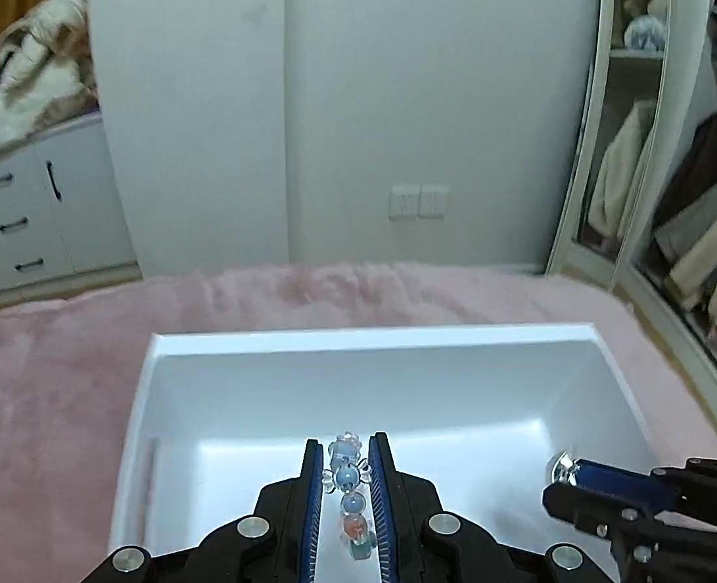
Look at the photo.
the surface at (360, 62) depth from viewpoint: 33 inches.
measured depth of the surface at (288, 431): 10 inches.
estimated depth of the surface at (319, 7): 29 inches.
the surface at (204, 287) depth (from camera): 15 inches.
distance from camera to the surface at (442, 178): 43 inches.
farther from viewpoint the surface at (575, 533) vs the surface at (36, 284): The surface at (36, 284).
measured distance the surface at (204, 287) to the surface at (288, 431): 7 inches.
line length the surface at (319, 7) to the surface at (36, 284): 51 inches.
